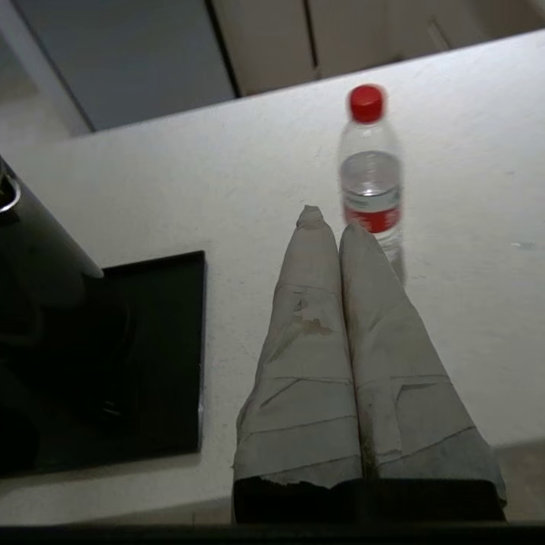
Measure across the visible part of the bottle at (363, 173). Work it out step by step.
True size ≈ 5.6 cm
Edge pixels: (339, 173), (400, 173)
Size in pixels = 400 − 339 = 61 px
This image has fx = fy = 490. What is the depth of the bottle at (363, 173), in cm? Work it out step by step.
Distance from the camera = focal length × true size ÷ size in pixels = 490 × 5.6 ÷ 61 = 45.0 cm
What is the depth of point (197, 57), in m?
1.731
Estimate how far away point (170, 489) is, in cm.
44.1
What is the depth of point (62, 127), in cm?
203.9
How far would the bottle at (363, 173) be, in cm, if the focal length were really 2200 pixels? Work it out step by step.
Distance from the camera = focal length × true size ÷ size in pixels = 2200 × 5.6 ÷ 61 = 202.0 cm
